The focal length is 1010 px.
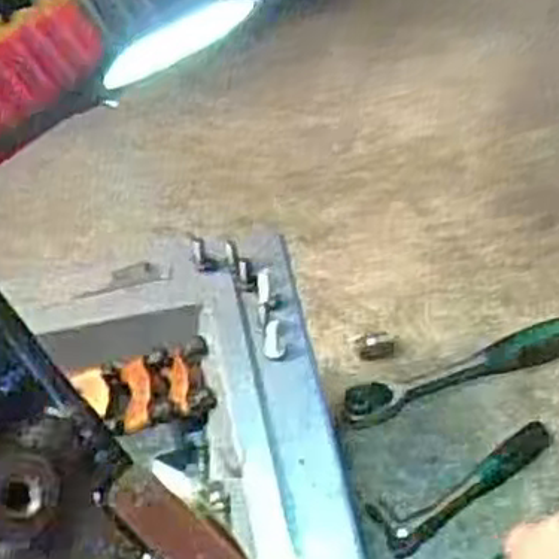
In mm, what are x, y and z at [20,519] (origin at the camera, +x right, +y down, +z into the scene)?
(-70, 65, 275)

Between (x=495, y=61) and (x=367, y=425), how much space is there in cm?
44.6

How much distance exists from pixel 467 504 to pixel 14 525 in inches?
18.98

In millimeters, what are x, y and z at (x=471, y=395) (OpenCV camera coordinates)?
(142, 86, 760)

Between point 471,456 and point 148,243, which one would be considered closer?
point 471,456

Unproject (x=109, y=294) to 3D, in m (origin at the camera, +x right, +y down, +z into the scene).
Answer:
(-0.105, 0.009, 0.619)

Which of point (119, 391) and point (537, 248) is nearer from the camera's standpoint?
point (119, 391)

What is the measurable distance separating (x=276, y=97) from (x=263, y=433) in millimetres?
459

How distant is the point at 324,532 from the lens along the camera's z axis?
1.762 ft

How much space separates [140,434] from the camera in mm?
581

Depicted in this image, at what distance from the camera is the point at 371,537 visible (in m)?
0.690

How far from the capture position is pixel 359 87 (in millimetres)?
970

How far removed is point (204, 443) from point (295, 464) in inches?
2.28

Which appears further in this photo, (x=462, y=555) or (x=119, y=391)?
(x=462, y=555)

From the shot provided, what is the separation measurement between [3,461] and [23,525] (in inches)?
0.70

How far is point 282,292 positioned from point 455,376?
0.676 ft

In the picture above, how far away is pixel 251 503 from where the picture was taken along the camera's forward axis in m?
0.547

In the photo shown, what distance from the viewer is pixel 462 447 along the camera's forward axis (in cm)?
73.1

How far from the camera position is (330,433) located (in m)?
0.570

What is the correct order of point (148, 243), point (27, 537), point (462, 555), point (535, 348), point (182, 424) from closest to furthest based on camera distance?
point (27, 537)
point (182, 424)
point (462, 555)
point (535, 348)
point (148, 243)

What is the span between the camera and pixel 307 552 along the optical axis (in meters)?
0.530

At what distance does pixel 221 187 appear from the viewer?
34.33 inches

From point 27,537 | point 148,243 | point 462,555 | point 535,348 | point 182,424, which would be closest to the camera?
point 27,537
